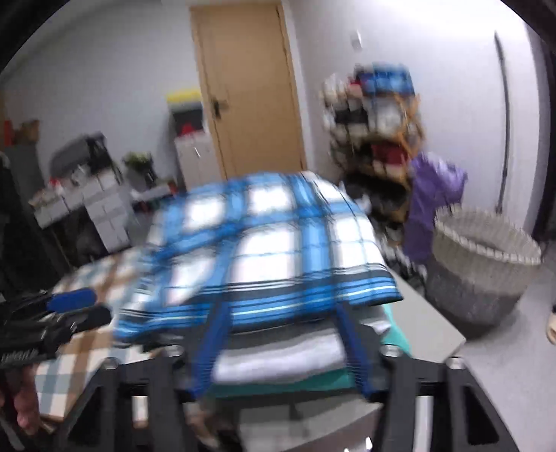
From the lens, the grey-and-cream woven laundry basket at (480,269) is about 19 inches away.
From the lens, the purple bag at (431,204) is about 34 inches away.
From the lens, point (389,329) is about 6 inches away.
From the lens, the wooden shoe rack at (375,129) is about 42 inches away.
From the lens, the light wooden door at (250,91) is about 75 inches away.
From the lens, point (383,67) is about 36 inches away.
